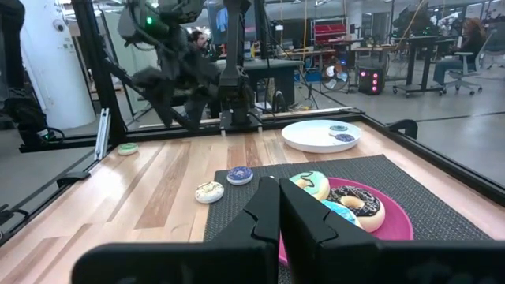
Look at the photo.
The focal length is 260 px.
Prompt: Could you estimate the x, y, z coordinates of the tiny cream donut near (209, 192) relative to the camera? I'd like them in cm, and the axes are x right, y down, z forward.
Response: -7.3, 8.1, 42.8

